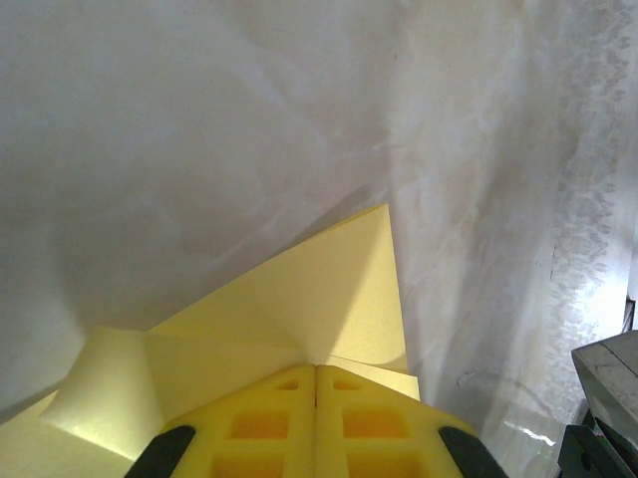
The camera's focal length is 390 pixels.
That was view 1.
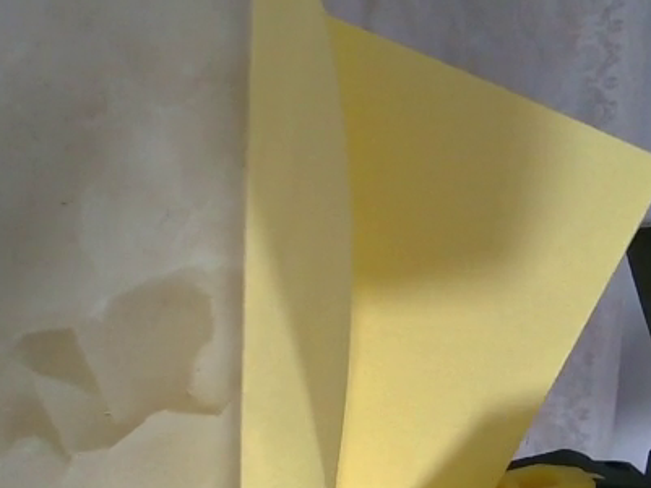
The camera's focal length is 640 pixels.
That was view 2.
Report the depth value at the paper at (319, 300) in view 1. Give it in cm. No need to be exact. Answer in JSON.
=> {"answer_cm": 9}
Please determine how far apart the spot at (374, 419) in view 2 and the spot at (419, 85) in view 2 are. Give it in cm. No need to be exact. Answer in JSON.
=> {"answer_cm": 6}
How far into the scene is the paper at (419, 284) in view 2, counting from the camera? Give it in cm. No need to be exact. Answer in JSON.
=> {"answer_cm": 12}
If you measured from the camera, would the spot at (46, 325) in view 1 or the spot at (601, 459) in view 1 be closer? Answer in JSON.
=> {"answer": "spot at (46, 325) in view 1"}
